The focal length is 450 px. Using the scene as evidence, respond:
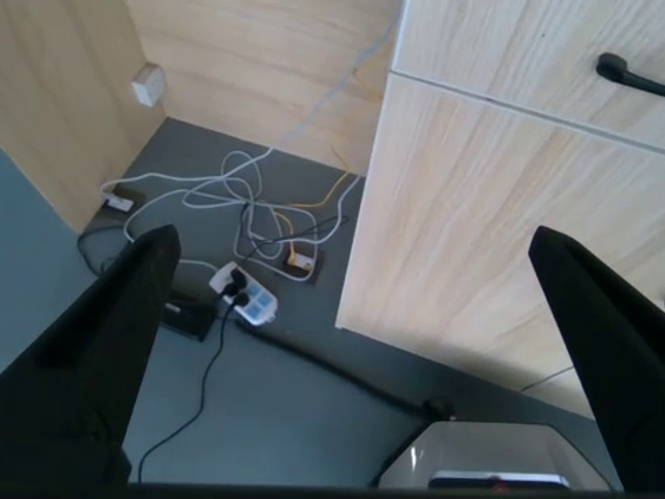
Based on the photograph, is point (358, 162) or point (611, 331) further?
point (358, 162)

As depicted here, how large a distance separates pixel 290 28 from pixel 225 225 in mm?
465

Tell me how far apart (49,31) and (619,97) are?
0.935 meters

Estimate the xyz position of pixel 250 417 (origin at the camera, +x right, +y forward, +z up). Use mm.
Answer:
(-170, 947, -348)

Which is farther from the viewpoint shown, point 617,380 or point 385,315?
point 385,315

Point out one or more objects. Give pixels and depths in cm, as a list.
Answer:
- power strip (255,298): 103.5 cm

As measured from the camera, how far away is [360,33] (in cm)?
88.7

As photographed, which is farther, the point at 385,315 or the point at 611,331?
the point at 385,315

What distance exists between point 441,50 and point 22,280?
1058mm

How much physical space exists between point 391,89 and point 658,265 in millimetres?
366

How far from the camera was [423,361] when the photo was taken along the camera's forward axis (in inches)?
40.49

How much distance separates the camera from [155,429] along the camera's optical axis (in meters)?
0.925

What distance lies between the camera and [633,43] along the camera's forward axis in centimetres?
34.4

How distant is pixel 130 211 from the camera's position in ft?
3.672

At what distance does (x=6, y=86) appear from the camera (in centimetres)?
80.9

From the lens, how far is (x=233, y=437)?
36.51 inches

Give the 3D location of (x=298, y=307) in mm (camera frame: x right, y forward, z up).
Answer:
(-77, 1056, -131)

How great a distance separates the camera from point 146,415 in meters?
0.936
